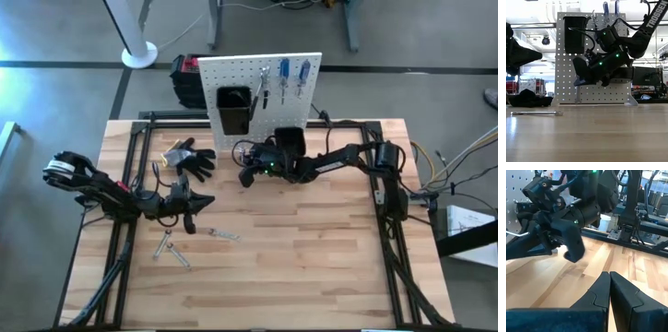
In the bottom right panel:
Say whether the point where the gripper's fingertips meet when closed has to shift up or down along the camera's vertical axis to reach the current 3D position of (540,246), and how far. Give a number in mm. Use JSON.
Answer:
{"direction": "up", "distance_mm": 27}

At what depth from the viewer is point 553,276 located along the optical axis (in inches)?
13.76

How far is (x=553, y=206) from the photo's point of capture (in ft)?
0.779

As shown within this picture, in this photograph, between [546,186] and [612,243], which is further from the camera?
[612,243]

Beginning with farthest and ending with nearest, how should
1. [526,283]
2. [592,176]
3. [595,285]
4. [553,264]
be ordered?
[553,264]
[526,283]
[592,176]
[595,285]

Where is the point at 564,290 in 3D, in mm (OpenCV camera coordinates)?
(-46, 83, 306)

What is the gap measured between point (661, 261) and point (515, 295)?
514mm

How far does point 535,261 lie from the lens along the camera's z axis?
397 millimetres

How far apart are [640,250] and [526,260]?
468 mm

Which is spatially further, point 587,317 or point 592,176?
point 592,176

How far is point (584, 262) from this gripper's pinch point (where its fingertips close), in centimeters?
33.6

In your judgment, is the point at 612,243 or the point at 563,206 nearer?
the point at 563,206

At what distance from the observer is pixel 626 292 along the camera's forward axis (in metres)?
0.070

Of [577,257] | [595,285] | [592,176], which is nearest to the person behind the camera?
[595,285]

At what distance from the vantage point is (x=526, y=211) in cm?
32.9

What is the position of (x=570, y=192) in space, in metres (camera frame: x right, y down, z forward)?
(-0.030, -0.105, 0.266)

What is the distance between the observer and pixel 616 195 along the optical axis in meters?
0.318

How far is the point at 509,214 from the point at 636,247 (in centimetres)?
50.2

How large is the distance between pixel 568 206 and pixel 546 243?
0.078m

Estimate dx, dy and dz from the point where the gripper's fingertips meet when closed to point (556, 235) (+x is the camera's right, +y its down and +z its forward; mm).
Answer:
(-62, -43, 112)

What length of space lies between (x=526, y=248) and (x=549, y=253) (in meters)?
0.037

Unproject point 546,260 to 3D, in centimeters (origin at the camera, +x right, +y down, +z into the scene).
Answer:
(-11.4, 2.6, 41.8)

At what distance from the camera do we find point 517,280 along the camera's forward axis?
0.314m

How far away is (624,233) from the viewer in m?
0.650

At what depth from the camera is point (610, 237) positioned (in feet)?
2.219

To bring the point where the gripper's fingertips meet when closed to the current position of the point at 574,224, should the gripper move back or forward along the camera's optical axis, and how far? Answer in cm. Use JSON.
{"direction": "forward", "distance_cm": 8.3}

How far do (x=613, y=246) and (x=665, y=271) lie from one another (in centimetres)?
22.8
